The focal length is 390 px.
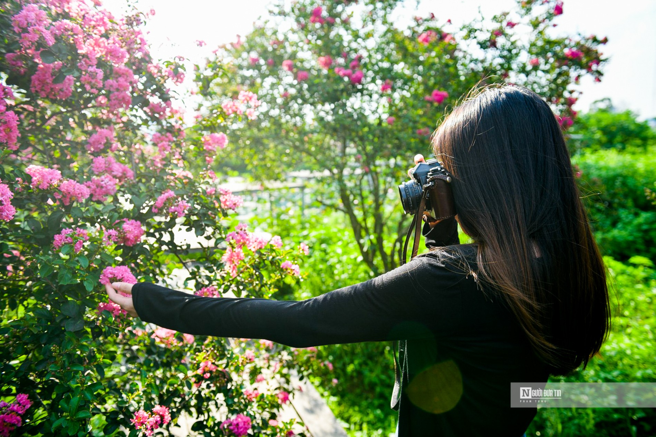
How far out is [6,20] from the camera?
4.39 ft

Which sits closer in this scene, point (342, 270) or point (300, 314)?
point (300, 314)

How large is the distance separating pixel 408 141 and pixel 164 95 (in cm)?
209

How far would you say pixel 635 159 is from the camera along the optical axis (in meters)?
9.49

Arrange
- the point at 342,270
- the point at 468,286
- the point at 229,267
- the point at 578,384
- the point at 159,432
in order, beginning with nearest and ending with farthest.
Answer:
the point at 468,286, the point at 159,432, the point at 229,267, the point at 578,384, the point at 342,270

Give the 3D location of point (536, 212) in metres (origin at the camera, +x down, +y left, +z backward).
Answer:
(-0.02, -0.55, -1.04)

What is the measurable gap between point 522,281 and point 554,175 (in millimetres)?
322

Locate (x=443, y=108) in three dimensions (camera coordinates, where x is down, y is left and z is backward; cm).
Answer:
(-93, -98, -331)

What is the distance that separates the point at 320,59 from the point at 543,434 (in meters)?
3.19

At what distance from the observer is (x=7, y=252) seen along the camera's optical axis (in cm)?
133

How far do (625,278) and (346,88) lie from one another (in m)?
3.75

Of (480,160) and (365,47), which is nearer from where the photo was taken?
(480,160)

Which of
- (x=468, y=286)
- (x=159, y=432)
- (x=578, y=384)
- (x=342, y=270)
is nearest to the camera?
(x=468, y=286)

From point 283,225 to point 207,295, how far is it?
3353 millimetres

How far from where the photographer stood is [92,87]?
1526 millimetres

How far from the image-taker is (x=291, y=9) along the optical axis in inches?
138

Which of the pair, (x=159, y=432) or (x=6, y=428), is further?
(x=159, y=432)

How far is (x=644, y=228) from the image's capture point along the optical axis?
5.97m

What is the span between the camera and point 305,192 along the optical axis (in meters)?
5.47

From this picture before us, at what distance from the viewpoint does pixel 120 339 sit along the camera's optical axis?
1.82m

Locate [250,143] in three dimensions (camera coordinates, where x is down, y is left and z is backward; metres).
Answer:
(-0.76, 0.79, -3.94)

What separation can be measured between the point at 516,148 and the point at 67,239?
1.39m

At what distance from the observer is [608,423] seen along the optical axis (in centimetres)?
231
